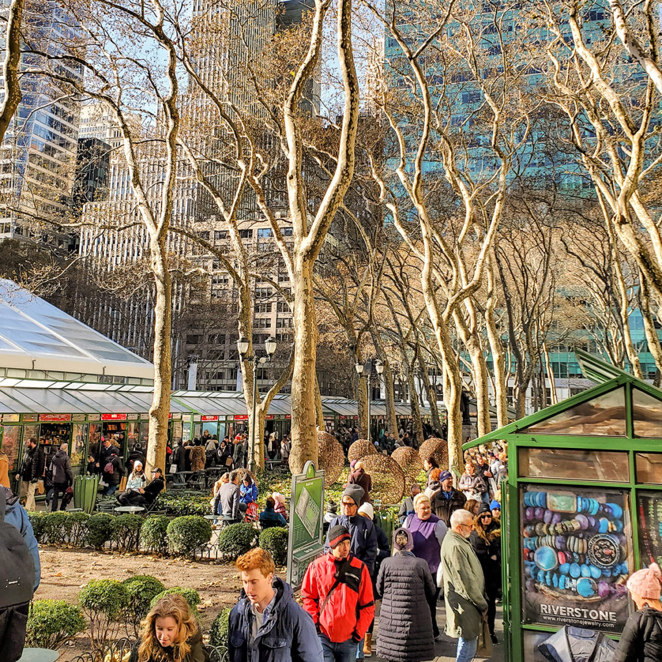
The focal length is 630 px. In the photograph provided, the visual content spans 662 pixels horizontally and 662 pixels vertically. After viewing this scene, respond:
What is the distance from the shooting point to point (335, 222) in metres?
29.2

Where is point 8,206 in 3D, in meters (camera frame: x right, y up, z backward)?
(-7.53, 2.91, -14.84)

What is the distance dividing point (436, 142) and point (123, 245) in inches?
1729

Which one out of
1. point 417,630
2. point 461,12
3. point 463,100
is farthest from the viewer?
point 463,100

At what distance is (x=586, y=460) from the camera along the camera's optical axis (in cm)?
541

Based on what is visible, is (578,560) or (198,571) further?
(198,571)

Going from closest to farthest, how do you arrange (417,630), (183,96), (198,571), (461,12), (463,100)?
(417,630) < (198,571) < (461,12) < (183,96) < (463,100)

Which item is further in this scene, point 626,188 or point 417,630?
point 626,188

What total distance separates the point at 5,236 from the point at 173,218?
18.9 m

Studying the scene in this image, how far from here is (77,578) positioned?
8.38 metres

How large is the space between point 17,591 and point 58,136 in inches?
2527

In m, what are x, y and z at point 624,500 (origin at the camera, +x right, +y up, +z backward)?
(2.42, -1.39, -5.23)

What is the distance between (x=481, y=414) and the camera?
19.0 metres

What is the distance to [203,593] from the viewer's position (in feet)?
25.9

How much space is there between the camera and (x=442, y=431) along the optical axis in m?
29.6

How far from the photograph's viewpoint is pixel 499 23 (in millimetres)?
13961

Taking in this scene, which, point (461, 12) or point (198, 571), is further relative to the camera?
point (461, 12)

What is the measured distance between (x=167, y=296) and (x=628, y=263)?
58.7ft

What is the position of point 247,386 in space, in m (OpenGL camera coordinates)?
(-2.33, -1.55, -17.83)

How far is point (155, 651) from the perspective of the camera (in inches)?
127

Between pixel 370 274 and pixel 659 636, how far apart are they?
2113 cm

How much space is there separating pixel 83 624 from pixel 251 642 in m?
2.90

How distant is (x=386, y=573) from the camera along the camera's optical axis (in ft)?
16.7
